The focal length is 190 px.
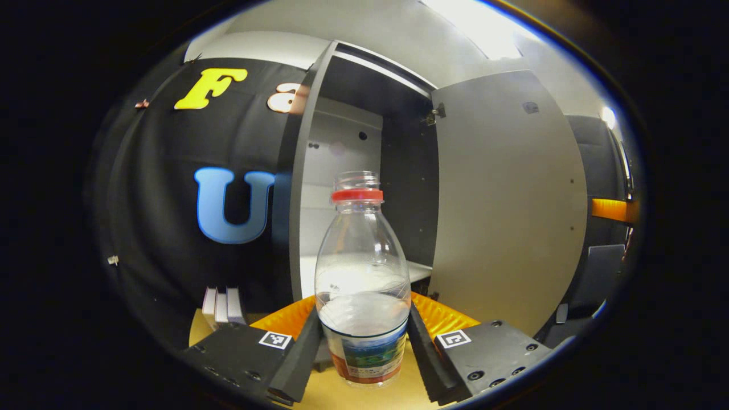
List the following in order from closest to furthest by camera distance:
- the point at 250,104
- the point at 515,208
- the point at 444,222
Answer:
the point at 515,208 → the point at 444,222 → the point at 250,104

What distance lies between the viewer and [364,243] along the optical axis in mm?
93

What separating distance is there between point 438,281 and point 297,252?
1.233ft

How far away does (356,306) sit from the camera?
0.276 feet

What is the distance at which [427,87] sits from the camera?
429mm

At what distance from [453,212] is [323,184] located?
385 millimetres

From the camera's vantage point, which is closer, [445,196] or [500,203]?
[500,203]

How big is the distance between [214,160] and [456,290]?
2.885ft

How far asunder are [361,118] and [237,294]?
767 mm

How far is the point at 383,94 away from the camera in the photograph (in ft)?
1.56

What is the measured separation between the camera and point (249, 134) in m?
0.55

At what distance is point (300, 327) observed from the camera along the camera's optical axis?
84 millimetres

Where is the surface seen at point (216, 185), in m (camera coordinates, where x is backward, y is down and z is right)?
(-0.477, -0.088, -0.517)

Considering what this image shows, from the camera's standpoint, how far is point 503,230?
0.29 metres

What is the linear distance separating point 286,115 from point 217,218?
1.815 ft

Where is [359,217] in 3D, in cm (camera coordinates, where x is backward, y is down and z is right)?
(-9.9, 0.6, -0.2)

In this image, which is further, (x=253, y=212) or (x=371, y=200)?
(x=253, y=212)

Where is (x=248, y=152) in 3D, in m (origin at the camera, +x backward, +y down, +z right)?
(-0.553, -0.233, -0.434)

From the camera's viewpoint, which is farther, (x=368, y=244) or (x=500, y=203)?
(x=500, y=203)

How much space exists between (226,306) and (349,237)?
40.9 cm

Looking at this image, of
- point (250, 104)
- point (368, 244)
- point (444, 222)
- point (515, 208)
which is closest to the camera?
point (368, 244)

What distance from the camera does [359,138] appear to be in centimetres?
61.9

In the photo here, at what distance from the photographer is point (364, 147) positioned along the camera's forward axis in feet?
2.07
